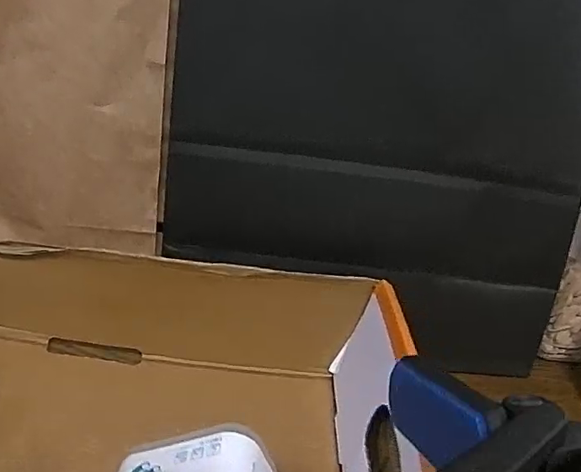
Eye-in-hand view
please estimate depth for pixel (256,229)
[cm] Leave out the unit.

37.4

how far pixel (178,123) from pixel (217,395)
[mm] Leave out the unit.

159

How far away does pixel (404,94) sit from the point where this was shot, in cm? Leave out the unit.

34.3

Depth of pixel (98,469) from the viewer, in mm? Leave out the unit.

282

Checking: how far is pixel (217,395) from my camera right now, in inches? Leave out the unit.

13.8

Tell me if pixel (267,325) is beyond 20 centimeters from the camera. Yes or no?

Yes

